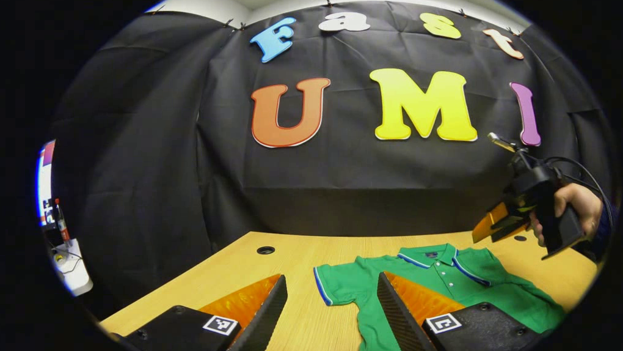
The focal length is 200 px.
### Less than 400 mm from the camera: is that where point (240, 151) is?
nope

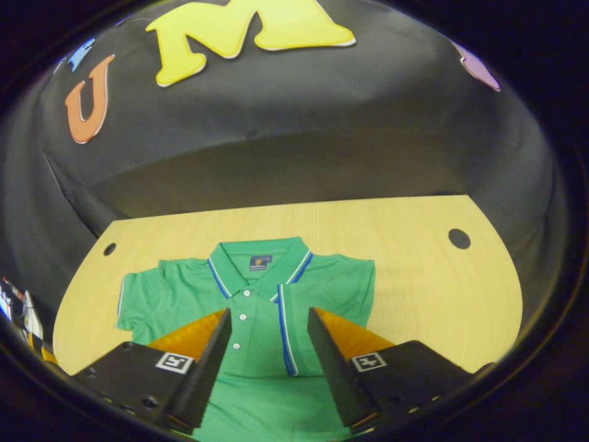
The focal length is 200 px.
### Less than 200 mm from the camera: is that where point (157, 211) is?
nope

